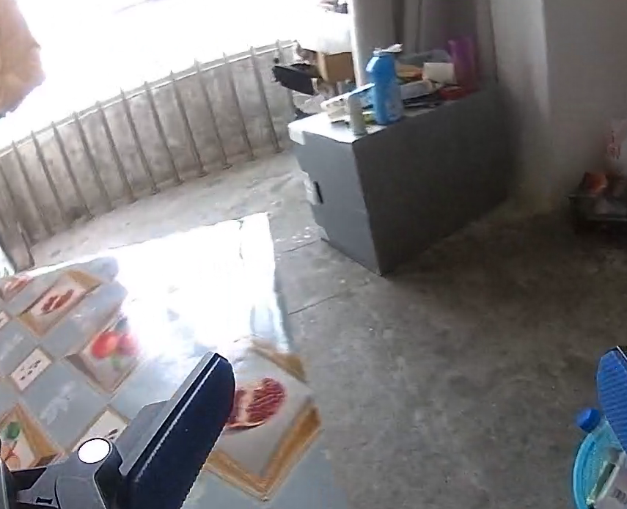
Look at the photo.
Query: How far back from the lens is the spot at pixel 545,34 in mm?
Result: Approx. 1036 mm.
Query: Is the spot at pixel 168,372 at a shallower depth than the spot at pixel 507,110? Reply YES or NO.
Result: YES.
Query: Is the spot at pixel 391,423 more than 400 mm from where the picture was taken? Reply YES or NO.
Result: YES.
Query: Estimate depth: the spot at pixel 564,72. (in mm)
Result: Approx. 1097 mm.
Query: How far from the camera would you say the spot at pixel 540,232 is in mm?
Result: Approx. 1205 mm.
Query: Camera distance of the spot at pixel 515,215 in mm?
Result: Approx. 1318 mm.
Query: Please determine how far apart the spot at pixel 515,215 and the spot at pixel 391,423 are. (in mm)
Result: Approx. 820 mm.
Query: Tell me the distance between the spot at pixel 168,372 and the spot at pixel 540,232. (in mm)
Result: Approx. 1144 mm.
